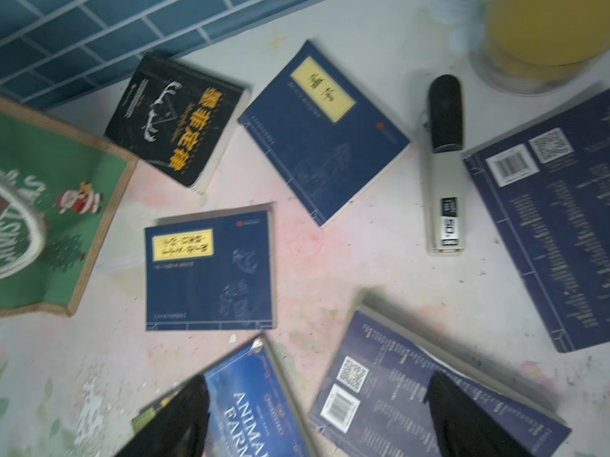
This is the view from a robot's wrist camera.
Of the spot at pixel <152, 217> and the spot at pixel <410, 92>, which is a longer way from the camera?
spot at pixel <152, 217>
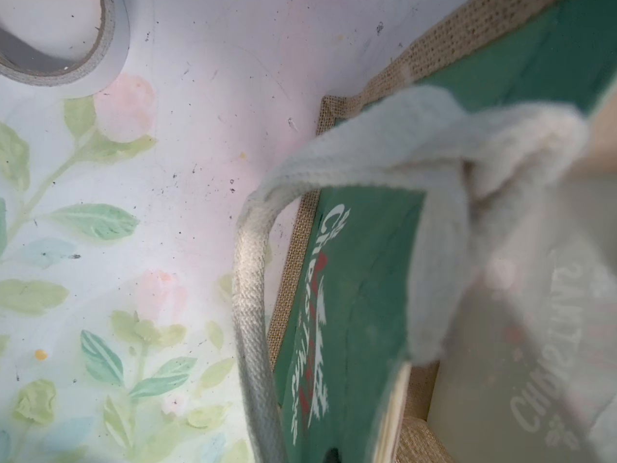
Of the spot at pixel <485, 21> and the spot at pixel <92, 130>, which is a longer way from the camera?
spot at pixel <92, 130>
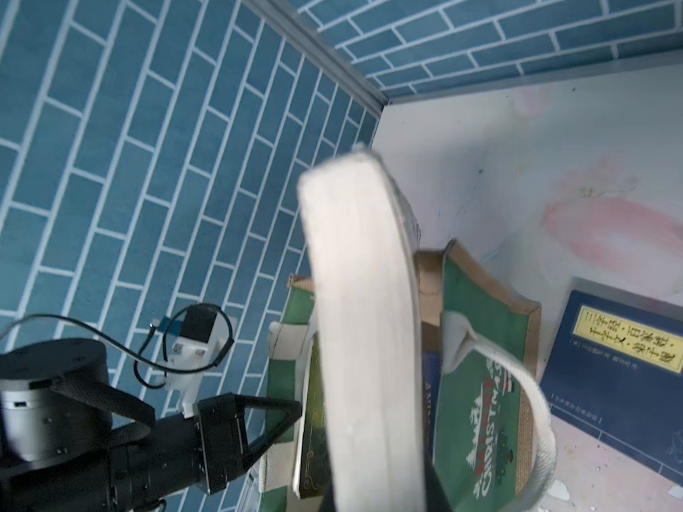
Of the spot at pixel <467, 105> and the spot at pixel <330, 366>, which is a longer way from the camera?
spot at pixel <467, 105>
